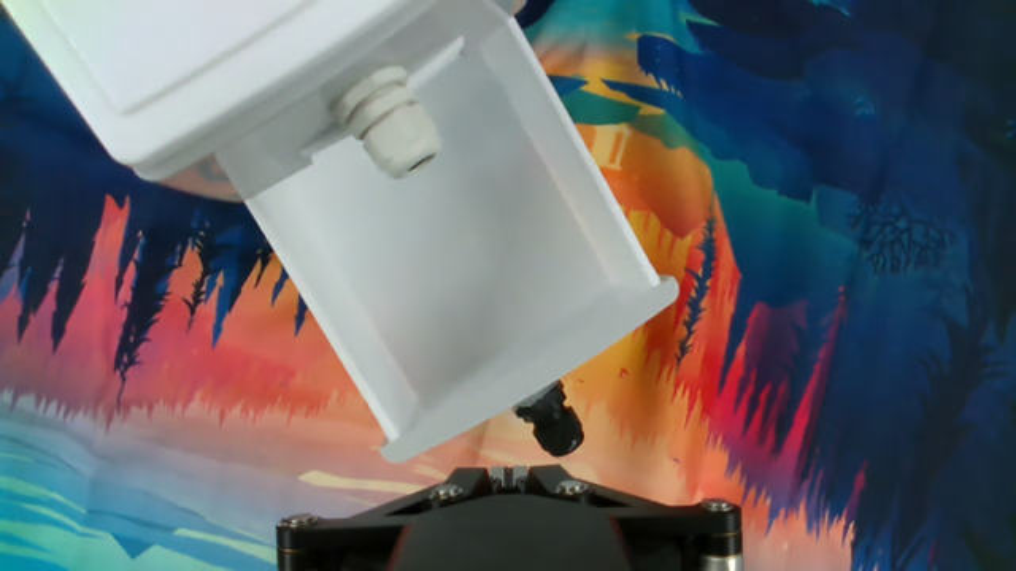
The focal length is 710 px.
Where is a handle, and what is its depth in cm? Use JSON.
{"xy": [553, 421], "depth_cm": 36.7}
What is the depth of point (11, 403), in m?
0.429
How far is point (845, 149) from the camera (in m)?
0.443
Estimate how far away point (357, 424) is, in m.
0.440
